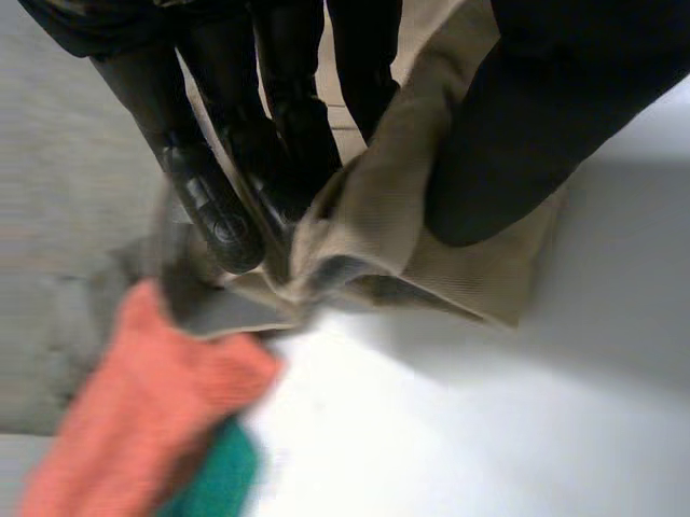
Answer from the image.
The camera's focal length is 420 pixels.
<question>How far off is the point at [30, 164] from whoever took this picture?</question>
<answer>Estimated at 60 centimetres.</answer>
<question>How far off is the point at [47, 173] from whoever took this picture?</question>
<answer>Estimated at 62 centimetres.</answer>
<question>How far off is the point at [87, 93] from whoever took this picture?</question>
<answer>Estimated at 63 centimetres.</answer>
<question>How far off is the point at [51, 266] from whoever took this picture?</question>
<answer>Estimated at 63 centimetres.</answer>
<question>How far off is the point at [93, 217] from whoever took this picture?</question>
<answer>Estimated at 65 centimetres.</answer>
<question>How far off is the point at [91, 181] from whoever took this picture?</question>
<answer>Estimated at 65 centimetres.</answer>
